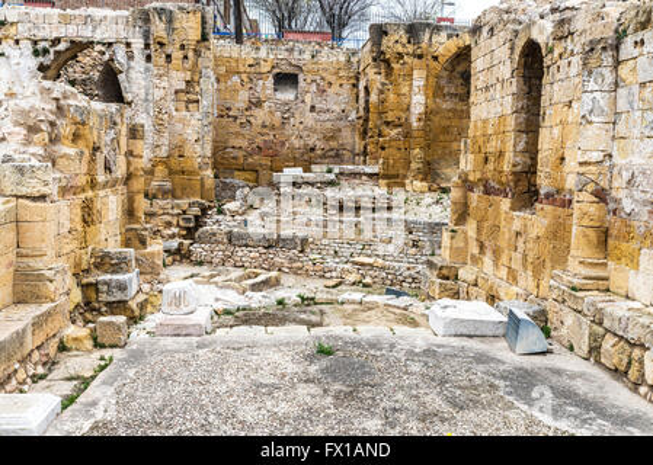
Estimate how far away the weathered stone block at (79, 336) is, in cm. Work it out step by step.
Edge pixels: (60, 338), (93, 338)
True size ≈ 31.7 cm
Size in pixels = 93 − 60 = 33 px
Focal length ≈ 580 px
Distance = focal length × true size / size in pixels = 580 × 31.7 / 33 = 557.2 cm
